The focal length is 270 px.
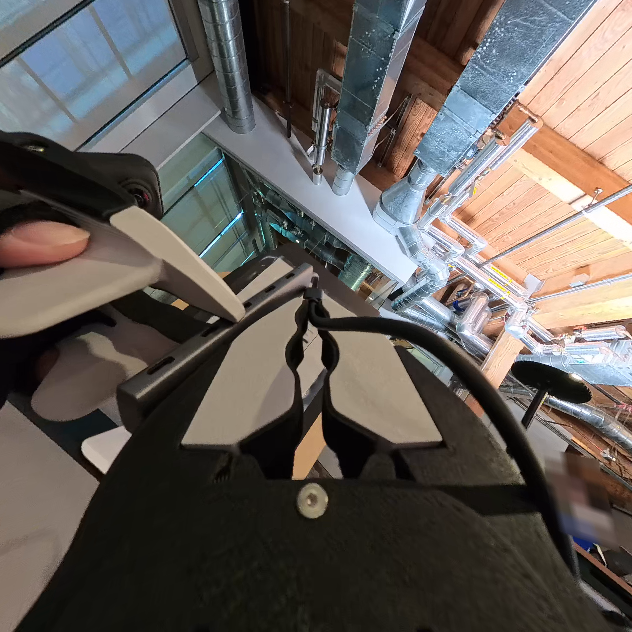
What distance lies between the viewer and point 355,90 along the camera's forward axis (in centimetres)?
189.5

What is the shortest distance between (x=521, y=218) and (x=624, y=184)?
0.74 metres

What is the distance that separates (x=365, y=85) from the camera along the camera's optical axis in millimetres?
1812

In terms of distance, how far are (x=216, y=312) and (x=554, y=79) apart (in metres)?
2.75

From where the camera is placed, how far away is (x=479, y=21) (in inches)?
68.68

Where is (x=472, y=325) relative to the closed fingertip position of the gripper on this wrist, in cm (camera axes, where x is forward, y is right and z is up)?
(297.9, 184.2, -12.1)

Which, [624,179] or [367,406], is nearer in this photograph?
[367,406]

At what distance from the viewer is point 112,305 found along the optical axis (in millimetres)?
126

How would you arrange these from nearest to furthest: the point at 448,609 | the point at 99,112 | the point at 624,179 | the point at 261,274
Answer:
1. the point at 448,609
2. the point at 261,274
3. the point at 624,179
4. the point at 99,112

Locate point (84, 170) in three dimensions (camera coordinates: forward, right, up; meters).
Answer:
(0.097, -0.085, 0.054)

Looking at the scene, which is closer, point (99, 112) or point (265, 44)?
point (99, 112)

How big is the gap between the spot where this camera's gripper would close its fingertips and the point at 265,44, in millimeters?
4012

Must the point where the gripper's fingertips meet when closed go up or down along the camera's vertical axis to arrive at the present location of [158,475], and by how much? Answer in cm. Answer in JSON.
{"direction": "down", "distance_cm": 4.2}

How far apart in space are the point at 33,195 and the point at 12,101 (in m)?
3.33

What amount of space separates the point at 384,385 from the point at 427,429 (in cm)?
1.6

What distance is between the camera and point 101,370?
0.11m

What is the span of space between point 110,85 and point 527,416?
4.31 m

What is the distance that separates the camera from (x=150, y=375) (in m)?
0.08

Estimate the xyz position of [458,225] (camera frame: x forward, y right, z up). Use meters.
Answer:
(2.661, 1.432, 0.904)

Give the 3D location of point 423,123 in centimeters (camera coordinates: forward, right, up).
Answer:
(250.4, 101.2, 181.7)

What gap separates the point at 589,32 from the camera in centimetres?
150.0

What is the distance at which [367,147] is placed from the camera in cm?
232.9

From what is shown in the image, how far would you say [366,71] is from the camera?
173.5 centimetres

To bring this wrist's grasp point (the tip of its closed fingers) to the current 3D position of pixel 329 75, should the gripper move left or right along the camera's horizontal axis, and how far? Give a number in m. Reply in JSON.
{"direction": "right", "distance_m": 0.115}

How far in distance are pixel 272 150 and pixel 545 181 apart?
265.8cm

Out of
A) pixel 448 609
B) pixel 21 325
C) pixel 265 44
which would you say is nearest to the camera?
pixel 448 609

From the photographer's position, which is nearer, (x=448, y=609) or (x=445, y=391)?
(x=448, y=609)
